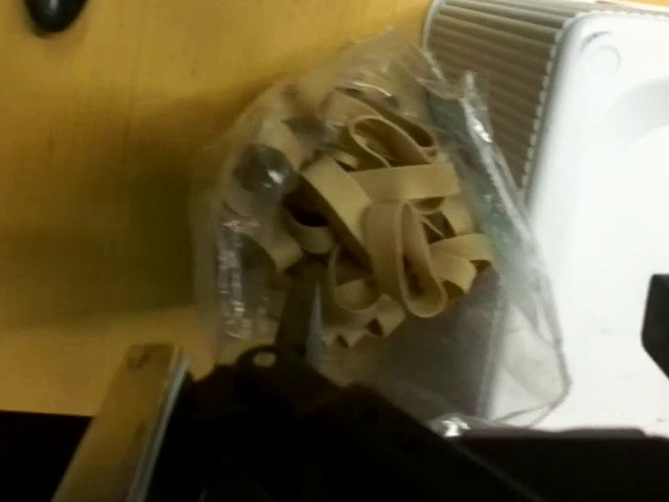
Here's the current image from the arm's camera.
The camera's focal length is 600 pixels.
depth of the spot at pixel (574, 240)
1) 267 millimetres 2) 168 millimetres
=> 1)
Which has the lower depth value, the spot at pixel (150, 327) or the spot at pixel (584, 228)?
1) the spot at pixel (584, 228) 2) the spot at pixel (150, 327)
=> 1)
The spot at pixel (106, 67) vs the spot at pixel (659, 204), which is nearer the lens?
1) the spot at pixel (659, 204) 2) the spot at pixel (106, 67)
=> 1)
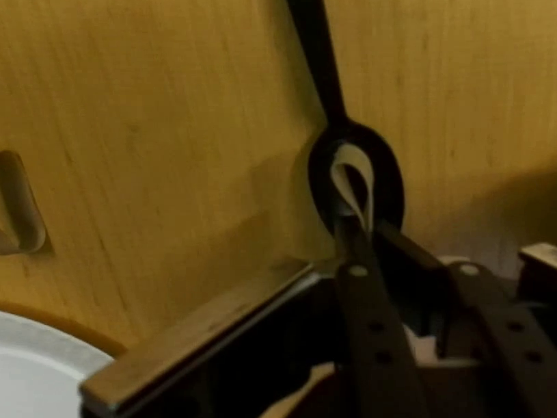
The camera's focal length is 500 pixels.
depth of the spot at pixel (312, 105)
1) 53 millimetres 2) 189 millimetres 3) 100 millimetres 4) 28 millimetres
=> 2)
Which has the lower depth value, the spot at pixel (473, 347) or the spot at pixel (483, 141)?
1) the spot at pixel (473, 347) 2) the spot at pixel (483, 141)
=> 1)
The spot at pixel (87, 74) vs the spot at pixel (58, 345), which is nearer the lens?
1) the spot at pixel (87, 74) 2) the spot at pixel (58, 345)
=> 1)
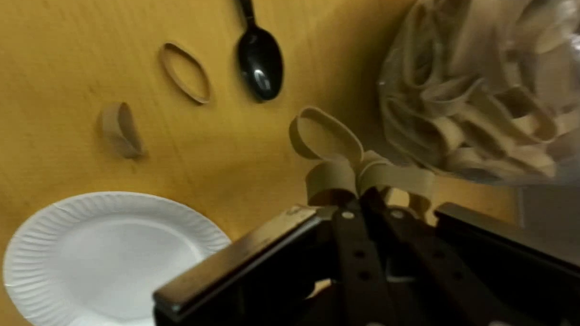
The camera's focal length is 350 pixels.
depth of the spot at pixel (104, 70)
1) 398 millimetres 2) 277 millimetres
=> 2)
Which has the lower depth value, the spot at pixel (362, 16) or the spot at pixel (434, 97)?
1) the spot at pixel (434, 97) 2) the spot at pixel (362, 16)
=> 1)
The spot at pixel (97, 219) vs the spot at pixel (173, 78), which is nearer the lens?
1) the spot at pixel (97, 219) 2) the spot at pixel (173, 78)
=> 2)
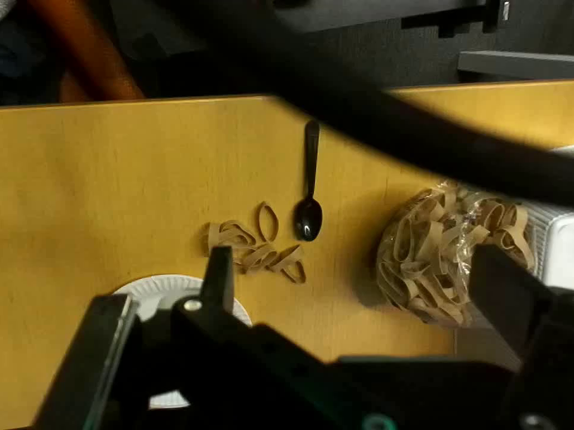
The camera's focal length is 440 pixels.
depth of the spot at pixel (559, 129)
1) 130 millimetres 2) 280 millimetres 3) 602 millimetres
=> 3)
